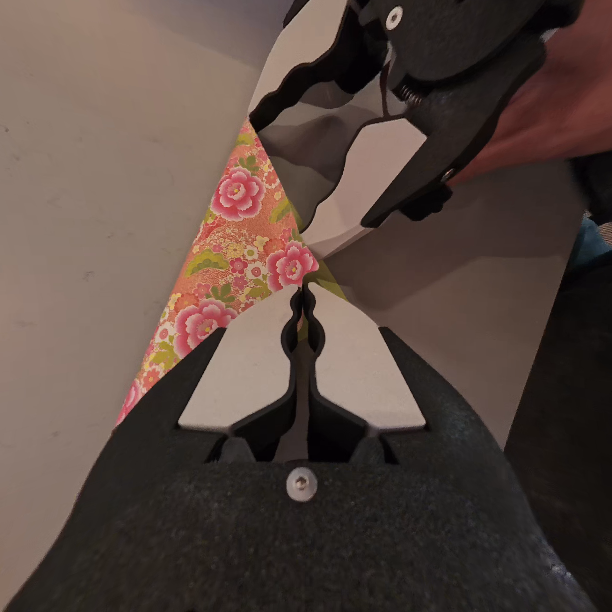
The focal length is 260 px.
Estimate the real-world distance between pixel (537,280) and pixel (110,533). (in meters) 0.230
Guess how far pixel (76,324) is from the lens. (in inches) 6.2
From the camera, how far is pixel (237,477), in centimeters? 5.0
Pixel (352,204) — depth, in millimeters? 119
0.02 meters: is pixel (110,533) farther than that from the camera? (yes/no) yes
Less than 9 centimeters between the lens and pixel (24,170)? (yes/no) no
